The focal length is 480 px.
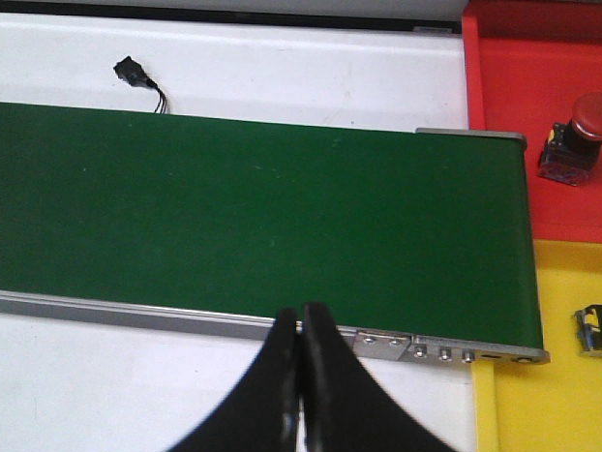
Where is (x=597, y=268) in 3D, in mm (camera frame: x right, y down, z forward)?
(223, 32, 364)

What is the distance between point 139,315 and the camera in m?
0.31

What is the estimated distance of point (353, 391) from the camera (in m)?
0.08

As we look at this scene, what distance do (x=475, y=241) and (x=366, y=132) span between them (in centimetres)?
11.0

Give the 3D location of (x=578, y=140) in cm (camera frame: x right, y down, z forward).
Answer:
(20.7, -6.4, 35.8)

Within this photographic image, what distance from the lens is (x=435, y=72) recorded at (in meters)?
0.46

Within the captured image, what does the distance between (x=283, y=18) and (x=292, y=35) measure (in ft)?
0.08

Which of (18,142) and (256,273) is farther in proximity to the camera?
(18,142)

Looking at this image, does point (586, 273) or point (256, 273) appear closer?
point (256, 273)

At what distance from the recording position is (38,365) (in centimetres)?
35.7

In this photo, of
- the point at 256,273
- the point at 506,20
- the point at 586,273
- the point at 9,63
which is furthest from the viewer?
the point at 9,63

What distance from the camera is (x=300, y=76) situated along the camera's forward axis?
46.5 centimetres

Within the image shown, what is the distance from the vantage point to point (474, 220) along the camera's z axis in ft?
1.05

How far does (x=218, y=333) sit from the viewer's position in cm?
34.7

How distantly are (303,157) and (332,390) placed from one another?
277 mm

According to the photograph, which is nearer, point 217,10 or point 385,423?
point 385,423

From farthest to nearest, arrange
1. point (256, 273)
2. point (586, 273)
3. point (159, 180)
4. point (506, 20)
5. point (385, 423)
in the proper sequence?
1. point (506, 20)
2. point (586, 273)
3. point (159, 180)
4. point (256, 273)
5. point (385, 423)

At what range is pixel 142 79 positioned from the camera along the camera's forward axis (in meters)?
0.46

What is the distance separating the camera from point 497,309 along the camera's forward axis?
29.4 centimetres

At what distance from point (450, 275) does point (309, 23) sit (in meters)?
0.32

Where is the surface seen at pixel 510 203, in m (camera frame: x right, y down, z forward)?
(0.141, -0.015, 0.324)

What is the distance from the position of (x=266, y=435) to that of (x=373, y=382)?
0.074ft

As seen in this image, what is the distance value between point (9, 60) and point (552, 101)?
534mm
